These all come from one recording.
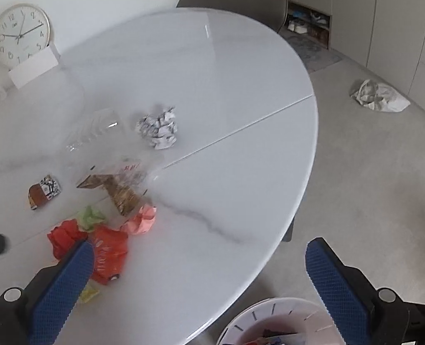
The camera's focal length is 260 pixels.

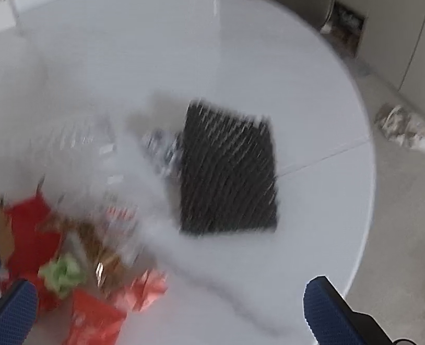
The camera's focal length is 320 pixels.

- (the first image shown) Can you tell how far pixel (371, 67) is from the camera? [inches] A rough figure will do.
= 60
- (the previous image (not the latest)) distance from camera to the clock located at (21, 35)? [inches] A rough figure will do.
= 25
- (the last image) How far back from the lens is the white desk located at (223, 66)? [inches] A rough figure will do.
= 20
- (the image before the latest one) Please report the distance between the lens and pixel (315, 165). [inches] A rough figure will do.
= 48
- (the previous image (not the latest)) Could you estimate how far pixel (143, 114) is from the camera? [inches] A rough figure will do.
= 18
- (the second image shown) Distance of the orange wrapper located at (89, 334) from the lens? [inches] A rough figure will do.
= 9
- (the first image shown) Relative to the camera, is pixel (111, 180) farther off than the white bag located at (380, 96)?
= no
